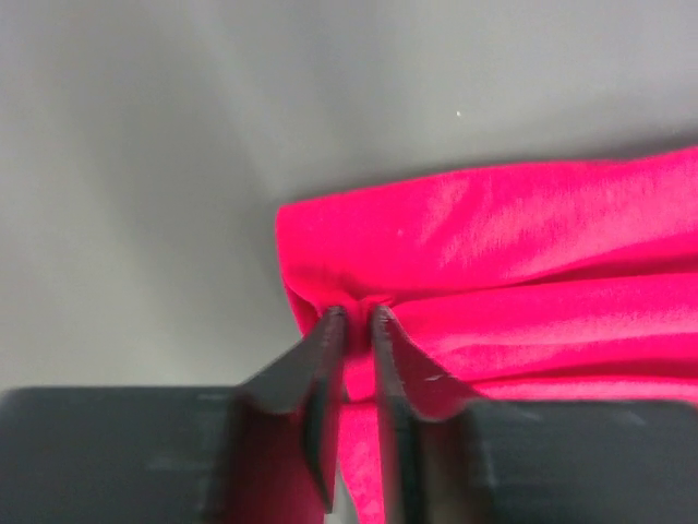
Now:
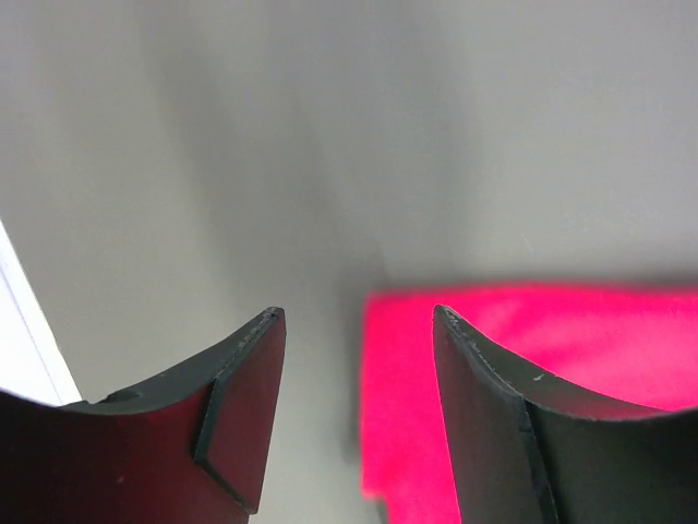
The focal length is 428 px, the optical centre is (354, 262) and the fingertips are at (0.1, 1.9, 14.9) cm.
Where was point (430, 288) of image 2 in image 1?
[350, 190]
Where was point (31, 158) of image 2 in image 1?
out of view
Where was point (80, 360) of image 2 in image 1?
out of view
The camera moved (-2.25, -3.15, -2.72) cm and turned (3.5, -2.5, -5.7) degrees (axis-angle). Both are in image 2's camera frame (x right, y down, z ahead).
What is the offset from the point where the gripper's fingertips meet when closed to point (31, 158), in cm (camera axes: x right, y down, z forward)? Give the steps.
Match in image 1: out of view, so can't triangulate
Depth: about 19.1 cm
Right of the camera: about -14.7 cm
Down from the camera: about -4.7 cm
From the fingertips = (right, down, depth) - fingertips = (-14.7, -4.7, 19.1) - (0.1, 1.9, 14.9) = (-14.8, -6.6, 4.2) cm
Would the fingertips close on that exact spot? no
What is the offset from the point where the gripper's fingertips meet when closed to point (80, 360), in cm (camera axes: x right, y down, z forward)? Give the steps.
Match in image 1: out of view, so can't triangulate
Depth: about 21.6 cm
Right of the camera: about -14.1 cm
Down from the camera: about 5.0 cm
From the fingertips = (right, down, depth) - fingertips = (-14.1, 5.0, 21.6) - (0.1, 1.9, 14.9) = (-14.2, 3.1, 6.7) cm
Would the fingertips close on that exact spot? no
